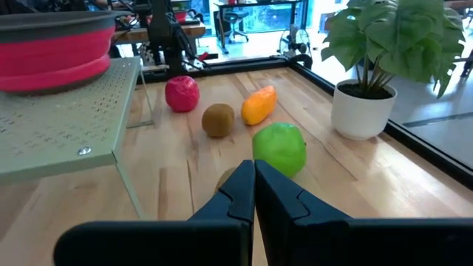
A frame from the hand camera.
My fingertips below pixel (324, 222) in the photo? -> No.
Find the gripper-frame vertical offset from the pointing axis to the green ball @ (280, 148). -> Shift 7.3 cm down.
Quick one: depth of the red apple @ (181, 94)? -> About 51.2 cm from the camera.
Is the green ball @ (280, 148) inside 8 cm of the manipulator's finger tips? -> no
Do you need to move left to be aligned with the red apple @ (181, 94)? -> yes
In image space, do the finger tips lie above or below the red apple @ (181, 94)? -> In the image, the finger tips are below the red apple @ (181, 94).
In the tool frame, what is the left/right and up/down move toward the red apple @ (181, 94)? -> Go 12.5 cm left and 5.0 cm down.
